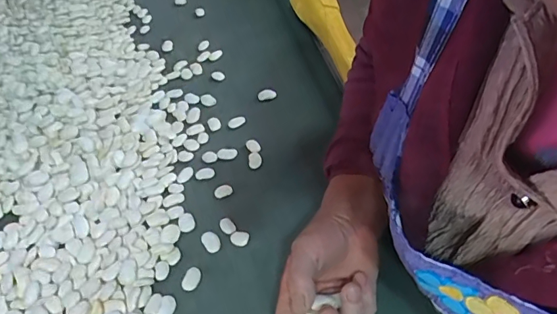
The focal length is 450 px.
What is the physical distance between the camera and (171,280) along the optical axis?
18.04 inches

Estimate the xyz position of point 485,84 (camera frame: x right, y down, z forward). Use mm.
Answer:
(109, -38, 238)

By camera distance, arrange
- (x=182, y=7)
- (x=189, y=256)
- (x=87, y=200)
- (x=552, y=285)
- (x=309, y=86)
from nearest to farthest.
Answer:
1. (x=552, y=285)
2. (x=189, y=256)
3. (x=87, y=200)
4. (x=309, y=86)
5. (x=182, y=7)

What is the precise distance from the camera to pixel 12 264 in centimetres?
48.1

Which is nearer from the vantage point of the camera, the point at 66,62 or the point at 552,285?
the point at 552,285

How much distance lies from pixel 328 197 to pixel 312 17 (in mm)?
377

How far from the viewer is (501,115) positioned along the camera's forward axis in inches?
9.44

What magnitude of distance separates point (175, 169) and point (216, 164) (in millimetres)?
51

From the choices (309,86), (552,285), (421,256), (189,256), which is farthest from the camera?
(309,86)

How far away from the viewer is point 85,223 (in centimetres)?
51.1

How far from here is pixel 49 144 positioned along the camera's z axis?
0.588 metres

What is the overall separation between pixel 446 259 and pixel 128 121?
45.1cm

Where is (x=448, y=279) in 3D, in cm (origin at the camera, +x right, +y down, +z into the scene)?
(9.5, 6.9, 25.3)

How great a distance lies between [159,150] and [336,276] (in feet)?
0.989

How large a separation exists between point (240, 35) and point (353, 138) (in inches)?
16.00

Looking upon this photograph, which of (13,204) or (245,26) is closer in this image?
(13,204)

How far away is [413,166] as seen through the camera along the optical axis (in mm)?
271

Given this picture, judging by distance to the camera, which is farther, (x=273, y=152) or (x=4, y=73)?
(x=4, y=73)

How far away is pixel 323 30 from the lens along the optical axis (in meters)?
0.676

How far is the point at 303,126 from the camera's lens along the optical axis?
1.875 feet

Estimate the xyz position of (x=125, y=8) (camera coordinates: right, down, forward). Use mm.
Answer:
(-283, -273, 832)

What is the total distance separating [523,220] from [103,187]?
453mm

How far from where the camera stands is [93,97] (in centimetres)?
62.7
